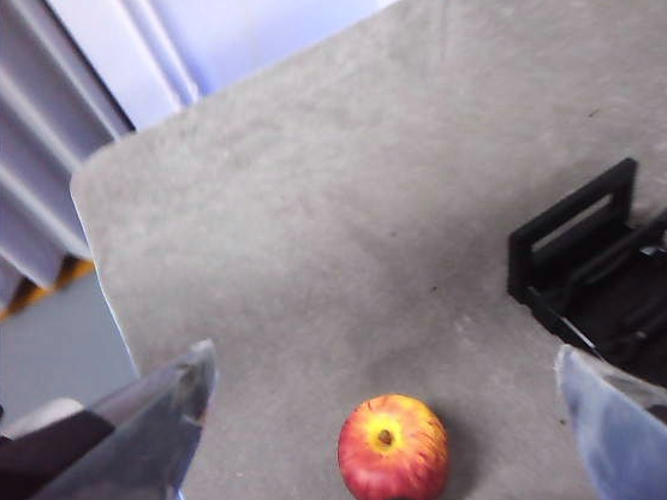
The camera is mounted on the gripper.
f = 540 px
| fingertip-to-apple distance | 21.4 cm |
